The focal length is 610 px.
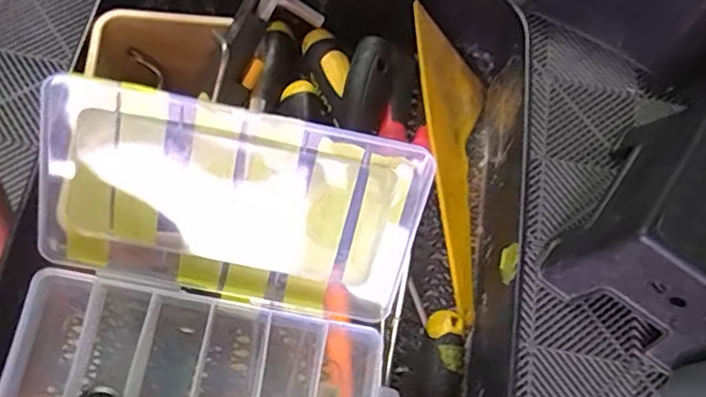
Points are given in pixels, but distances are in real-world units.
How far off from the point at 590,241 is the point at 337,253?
0.875 m

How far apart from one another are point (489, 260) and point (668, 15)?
1036 mm

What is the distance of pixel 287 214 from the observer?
1.081ft

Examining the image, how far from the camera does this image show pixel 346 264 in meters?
0.343

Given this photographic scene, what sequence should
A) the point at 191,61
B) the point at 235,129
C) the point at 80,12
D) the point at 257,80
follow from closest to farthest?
the point at 235,129
the point at 257,80
the point at 191,61
the point at 80,12

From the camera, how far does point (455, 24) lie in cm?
47.0

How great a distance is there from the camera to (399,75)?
0.479 meters

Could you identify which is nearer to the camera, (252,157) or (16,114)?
(252,157)

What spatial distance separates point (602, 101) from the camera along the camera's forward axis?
1.357 metres

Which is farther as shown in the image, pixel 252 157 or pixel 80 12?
pixel 80 12

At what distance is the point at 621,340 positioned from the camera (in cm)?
116.7

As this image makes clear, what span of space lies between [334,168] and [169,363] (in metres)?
0.197

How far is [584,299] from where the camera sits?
45.88 inches

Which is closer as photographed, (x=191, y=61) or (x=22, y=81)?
(x=191, y=61)

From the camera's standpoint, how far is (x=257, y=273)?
34.4 centimetres

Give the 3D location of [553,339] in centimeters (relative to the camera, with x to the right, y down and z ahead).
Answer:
(37.3, 26.7, 116.3)

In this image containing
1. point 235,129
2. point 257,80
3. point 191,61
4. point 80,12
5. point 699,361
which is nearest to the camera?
point 235,129

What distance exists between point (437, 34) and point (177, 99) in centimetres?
22.4

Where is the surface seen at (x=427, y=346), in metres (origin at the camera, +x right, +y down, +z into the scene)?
(0.049, 0.101, 0.411)

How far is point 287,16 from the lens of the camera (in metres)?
0.488

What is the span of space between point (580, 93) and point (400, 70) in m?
0.993

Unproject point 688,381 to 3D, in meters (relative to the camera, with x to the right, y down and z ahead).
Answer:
(0.585, 0.323, 1.106)

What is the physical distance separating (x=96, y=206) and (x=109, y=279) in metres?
0.042
